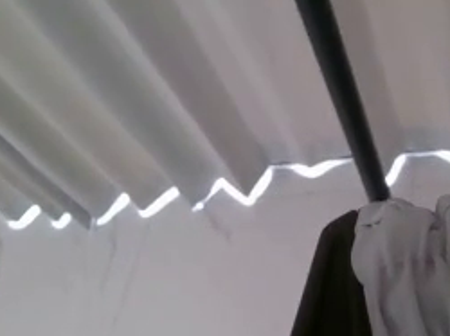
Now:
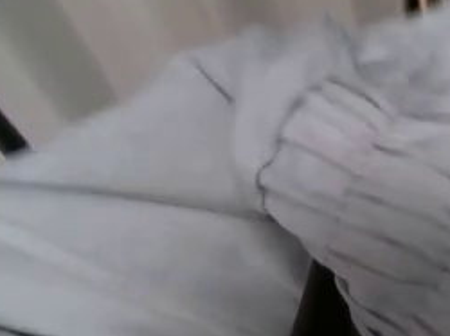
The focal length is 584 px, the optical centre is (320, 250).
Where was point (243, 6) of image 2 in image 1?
out of view
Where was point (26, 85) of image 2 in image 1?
[298, 16]
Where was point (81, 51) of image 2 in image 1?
out of view
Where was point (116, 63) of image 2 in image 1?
[391, 6]
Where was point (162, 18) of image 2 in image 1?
out of view
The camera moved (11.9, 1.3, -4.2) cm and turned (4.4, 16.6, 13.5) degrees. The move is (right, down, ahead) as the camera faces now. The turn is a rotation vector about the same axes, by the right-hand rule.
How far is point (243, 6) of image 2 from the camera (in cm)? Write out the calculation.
In image 1: out of view, so can't triangulate
Estimated depth: about 110.7 cm
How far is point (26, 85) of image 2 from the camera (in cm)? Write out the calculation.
In image 1: (298, 16)
Lens distortion: too large to triangulate
Estimated depth: about 114.8 cm
